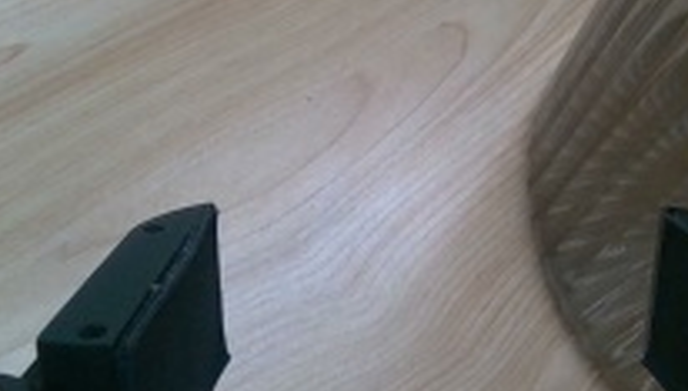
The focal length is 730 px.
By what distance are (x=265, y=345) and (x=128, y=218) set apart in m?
0.046

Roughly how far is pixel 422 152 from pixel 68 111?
0.313 ft

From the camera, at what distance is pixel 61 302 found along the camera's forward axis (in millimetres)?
166

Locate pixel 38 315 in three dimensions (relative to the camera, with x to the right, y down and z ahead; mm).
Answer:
(-68, 27, 164)

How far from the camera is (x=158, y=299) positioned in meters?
0.079

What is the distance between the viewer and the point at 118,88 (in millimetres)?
197

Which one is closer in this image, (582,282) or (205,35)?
(582,282)

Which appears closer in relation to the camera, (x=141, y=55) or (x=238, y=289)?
(x=238, y=289)

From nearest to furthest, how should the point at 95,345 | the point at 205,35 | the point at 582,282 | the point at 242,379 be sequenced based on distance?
1. the point at 95,345
2. the point at 242,379
3. the point at 582,282
4. the point at 205,35

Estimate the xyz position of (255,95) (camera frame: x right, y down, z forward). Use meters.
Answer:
(-0.025, -0.028, 0.206)

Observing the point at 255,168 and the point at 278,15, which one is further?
the point at 278,15

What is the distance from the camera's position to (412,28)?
0.757 feet

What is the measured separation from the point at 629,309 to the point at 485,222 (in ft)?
0.146

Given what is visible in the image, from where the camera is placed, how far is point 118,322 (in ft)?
0.239

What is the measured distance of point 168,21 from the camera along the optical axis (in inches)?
8.36

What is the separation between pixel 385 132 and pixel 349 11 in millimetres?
45

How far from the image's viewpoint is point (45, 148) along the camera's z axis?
18.5 centimetres

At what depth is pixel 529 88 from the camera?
0.228 m

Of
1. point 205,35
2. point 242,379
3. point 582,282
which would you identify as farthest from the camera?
point 205,35

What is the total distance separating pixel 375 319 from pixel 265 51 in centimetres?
8.6

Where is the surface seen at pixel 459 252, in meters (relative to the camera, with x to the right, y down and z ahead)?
(0.031, 0.015, 0.194)

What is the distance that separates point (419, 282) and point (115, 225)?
77mm

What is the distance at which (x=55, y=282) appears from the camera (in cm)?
16.8
